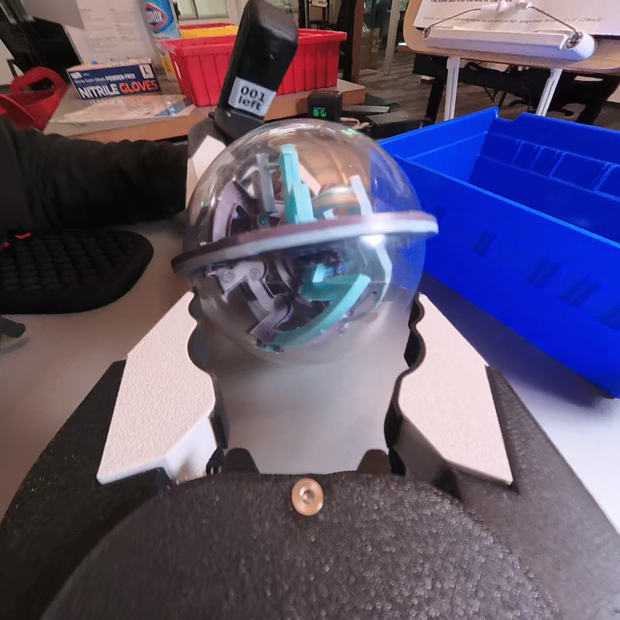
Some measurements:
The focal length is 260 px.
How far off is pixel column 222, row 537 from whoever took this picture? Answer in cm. 4.4 cm.
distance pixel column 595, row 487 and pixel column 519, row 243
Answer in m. 0.160 m.
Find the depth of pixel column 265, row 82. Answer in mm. 243 mm.
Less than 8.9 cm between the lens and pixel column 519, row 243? No.
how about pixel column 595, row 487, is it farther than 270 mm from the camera No.
